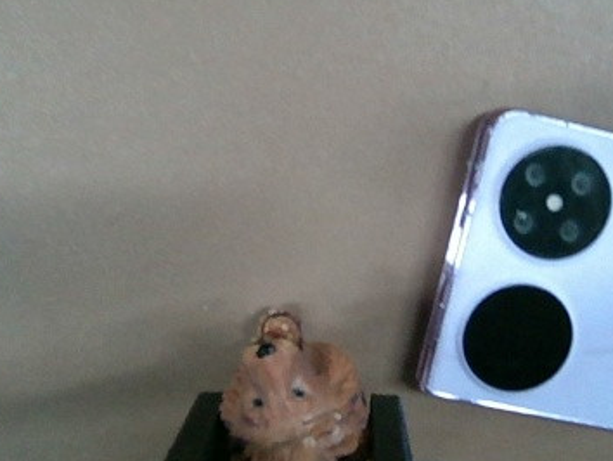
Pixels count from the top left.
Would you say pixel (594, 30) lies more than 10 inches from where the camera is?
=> No.
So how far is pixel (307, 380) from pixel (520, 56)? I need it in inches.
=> Approx. 4.5 inches.
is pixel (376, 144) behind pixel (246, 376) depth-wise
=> Yes.
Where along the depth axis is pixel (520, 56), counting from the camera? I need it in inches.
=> Approx. 7.5 inches.
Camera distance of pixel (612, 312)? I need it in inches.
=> Approx. 7.3 inches.
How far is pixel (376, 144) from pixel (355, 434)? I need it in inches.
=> Approx. 3.4 inches.
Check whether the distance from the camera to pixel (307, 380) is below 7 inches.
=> Yes.
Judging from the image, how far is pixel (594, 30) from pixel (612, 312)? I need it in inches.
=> Approx. 3.2 inches.
